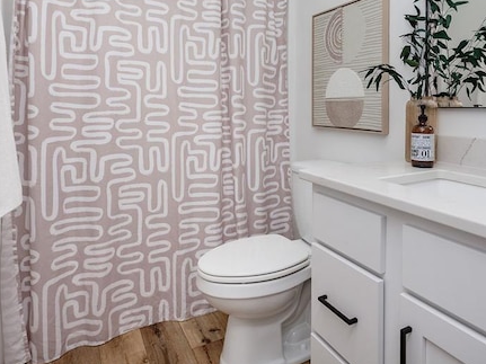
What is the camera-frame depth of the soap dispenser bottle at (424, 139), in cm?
121.7
